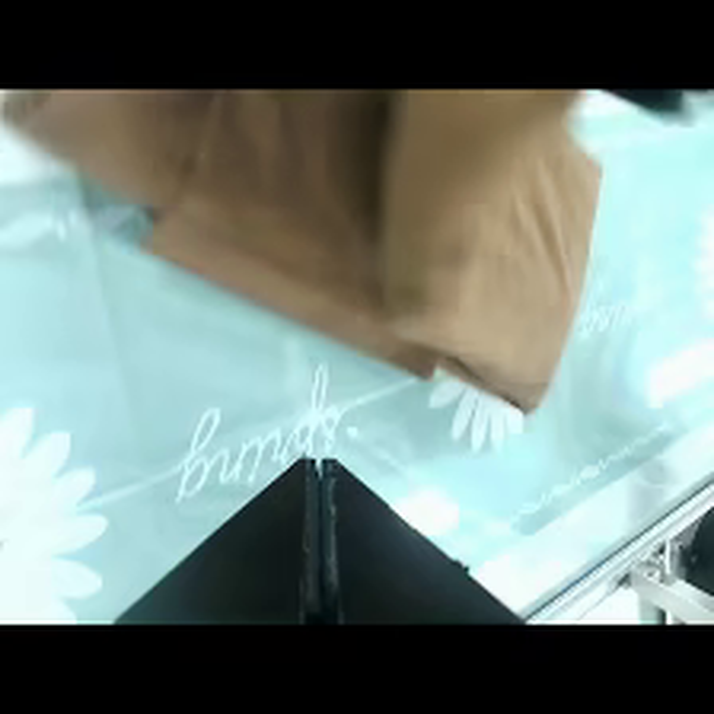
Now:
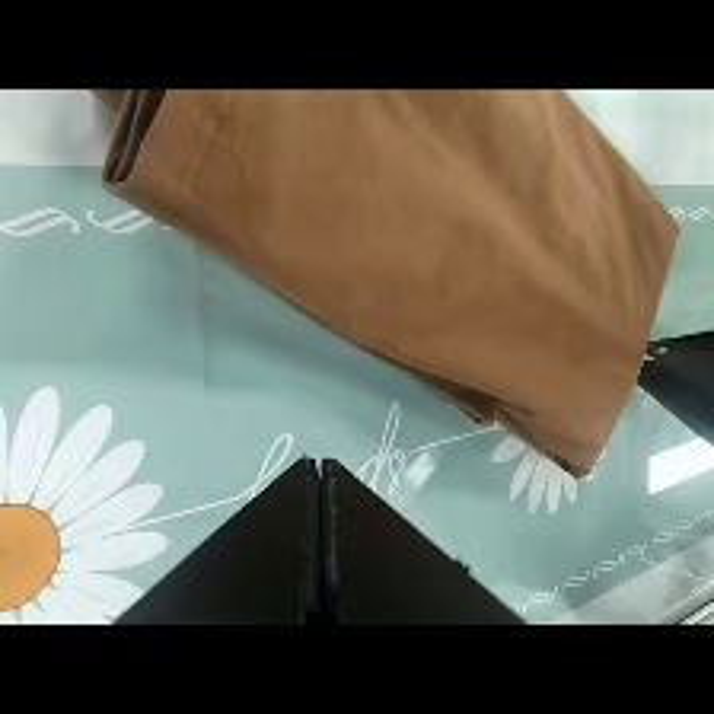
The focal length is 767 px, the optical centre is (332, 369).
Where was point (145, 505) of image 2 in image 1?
[79, 491]
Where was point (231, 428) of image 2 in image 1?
[155, 409]
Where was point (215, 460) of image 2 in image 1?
[144, 441]
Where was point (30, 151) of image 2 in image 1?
out of view
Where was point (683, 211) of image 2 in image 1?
[604, 135]
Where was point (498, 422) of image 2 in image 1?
[431, 367]
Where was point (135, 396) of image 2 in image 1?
[54, 392]
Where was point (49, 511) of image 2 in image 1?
out of view
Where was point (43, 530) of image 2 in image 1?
out of view
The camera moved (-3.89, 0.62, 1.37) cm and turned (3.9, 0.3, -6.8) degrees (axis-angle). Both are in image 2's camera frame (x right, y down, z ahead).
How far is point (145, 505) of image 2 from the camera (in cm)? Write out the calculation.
In image 1: (79, 491)
Lens distortion: small
Without the rotation = (79, 491) rotated by (-3.9, -0.3, 6.8) degrees = (56, 514)
Shift in x = 56 - 145 = -89 px
Pixels from centre = 56 - 332 = -276 px
Depth = (focal length * move right - pixels from centre * move ahead) / shift = (767 * (-3.89) - (-276) * 1.37) / (-89) = (-2983.63 - (-378.12)) / (-89) = -2605.51 / (-89) = 29.3 cm
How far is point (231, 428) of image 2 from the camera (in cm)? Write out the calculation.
In image 1: (155, 409)
Lens distortion: small
Without the rotation = (155, 409) rotated by (-3.9, -0.3, 6.8) degrees = (143, 440)
Shift in x = 143 - 231 = -88 px
Pixels from centre = 143 - 332 = -189 px
Depth = (focal length * move right - pixels from centre * move ahead) / shift = (767 * (-3.89) - (-189) * 1.37) / (-88) = (-2983.63 - (-258.93)) / (-88) = -2724.7 / (-88) = 31.0 cm
